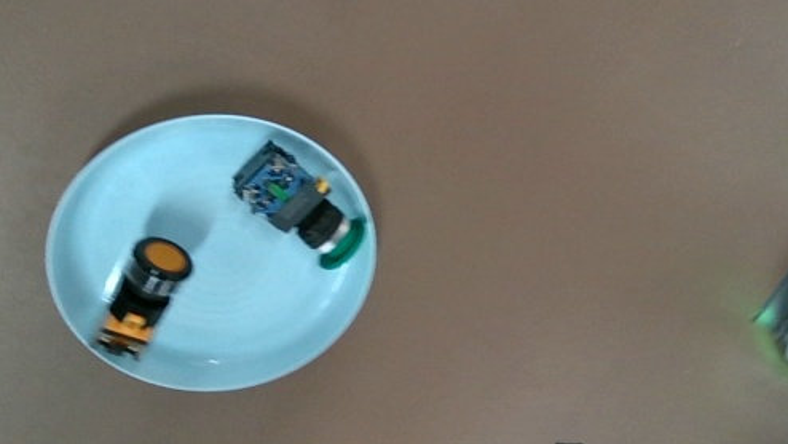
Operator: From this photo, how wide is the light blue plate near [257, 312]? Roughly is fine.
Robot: Around 19 centimetres.
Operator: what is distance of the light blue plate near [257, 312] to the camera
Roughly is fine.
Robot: Around 41 centimetres.
